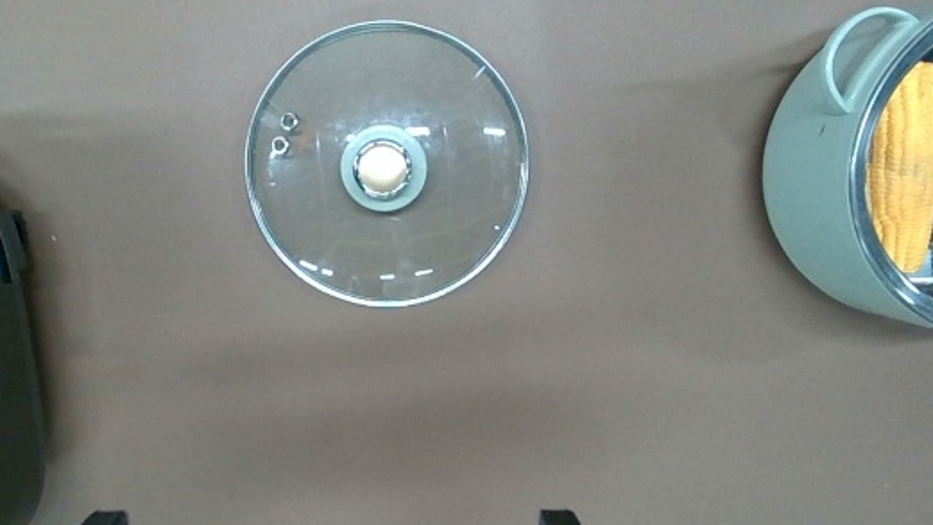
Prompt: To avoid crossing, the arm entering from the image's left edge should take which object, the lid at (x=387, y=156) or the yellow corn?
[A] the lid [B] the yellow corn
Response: [A]

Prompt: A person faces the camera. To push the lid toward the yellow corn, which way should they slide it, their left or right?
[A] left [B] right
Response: [A]

